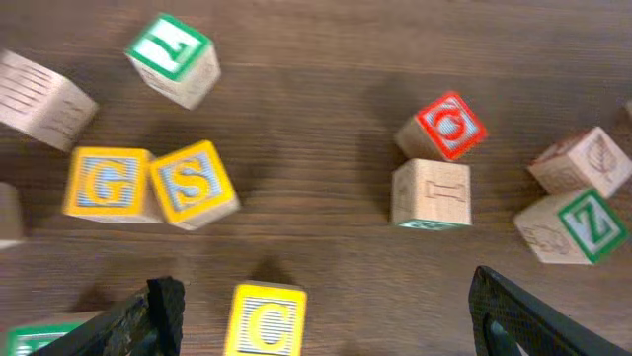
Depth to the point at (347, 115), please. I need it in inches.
7.8in
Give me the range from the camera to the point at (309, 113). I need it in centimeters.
19.4cm
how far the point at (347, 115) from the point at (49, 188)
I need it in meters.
0.167m
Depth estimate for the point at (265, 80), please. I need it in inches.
7.7in
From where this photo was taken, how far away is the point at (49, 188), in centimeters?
16.6cm
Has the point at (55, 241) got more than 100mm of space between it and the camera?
yes
